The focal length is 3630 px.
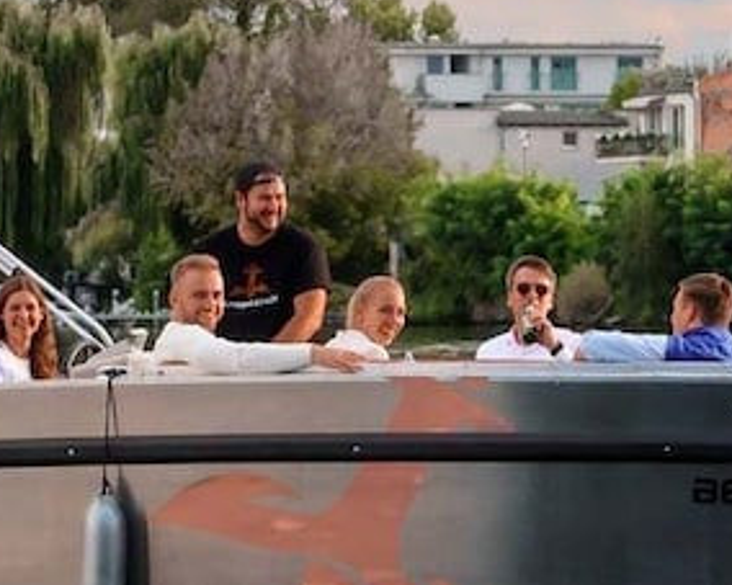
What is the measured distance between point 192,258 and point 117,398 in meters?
0.58

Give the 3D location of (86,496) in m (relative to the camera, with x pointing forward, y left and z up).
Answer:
(12.39, 0.96, -0.70)

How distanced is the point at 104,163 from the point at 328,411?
66789 millimetres

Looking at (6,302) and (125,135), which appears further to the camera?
(125,135)

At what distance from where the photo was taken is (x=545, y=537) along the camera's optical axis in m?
12.2

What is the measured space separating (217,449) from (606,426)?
1.31 meters

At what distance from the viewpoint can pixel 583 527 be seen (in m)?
12.2

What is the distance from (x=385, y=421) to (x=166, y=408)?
2.44ft

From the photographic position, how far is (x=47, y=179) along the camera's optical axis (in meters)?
75.5

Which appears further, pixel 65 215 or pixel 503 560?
pixel 65 215

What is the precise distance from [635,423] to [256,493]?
51.0 inches

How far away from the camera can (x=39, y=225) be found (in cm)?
7510

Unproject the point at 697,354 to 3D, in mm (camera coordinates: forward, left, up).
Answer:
(12514, -1136, -213)

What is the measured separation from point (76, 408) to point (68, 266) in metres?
66.3

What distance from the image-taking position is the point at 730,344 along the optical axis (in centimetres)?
1266

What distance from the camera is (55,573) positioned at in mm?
12690

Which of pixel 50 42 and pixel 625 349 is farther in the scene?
pixel 50 42

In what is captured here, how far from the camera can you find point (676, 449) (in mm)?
12074

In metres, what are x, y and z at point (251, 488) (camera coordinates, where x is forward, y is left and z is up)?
(12.23, 0.39, -0.66)

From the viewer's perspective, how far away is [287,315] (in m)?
12.9

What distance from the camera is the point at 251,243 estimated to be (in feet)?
42.7
